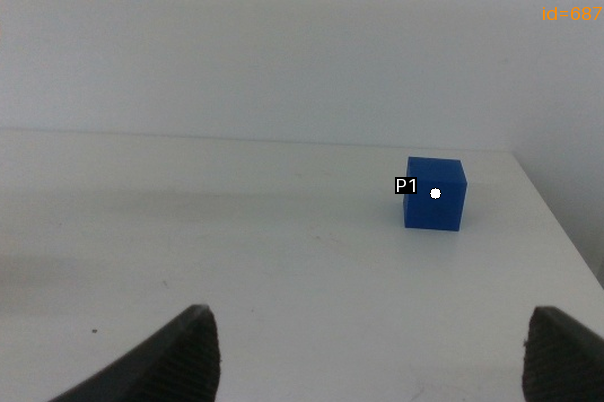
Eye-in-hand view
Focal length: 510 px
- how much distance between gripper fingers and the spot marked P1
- The spot marked P1 is 34.3 centimeters away.
